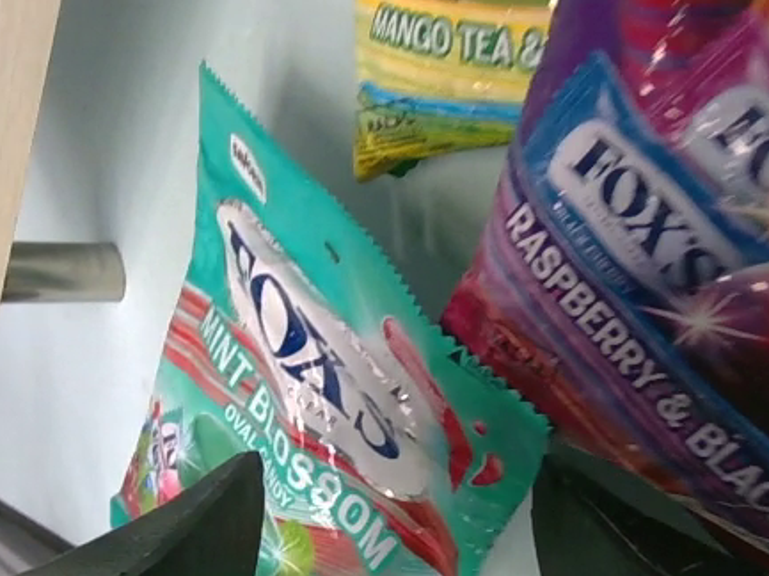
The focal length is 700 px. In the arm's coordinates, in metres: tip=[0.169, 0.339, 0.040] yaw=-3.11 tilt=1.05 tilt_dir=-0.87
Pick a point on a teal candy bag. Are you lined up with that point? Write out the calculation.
Teal candy bag: at (306, 360)
Where the gripper would land, going straight down: (398, 469)
Offset right in the image ≈ -0.025 m
Offset up in the image ≈ 0.022 m
Image right, in the arm's axes = (cos(yaw), sin(yaw)) = (cos(-3.11), sin(-3.11)) = (-1.000, -0.032)
Image up, in the arm's axes = (-sin(yaw), cos(yaw)) = (0.032, -1.000)
Move = offset right × image right + offset up × image up = -0.025 × (-1.000, -0.032) + 0.022 × (0.032, -1.000) = (0.026, -0.021) m
Target = tip + move = (0.169, 0.339) + (0.026, -0.021) = (0.195, 0.318) m
Distance to move = √(0.026² + (-0.021)²) = 0.033 m
Lined up (within 0.02 m)? 0.033 ≥ 0.02, so no
